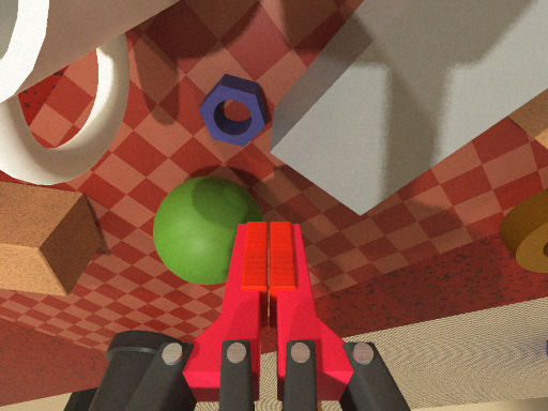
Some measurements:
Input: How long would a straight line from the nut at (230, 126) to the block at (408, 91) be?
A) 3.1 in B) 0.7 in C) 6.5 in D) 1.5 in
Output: A
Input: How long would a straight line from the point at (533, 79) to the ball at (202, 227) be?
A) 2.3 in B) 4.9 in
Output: B
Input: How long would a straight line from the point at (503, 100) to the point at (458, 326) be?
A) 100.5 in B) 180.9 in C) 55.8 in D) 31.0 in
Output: A
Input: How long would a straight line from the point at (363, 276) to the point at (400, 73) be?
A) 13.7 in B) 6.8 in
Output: B
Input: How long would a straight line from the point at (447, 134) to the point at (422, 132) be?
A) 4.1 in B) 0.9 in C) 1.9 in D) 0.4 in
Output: D
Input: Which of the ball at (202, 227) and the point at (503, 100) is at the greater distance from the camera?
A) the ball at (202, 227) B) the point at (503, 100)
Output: A
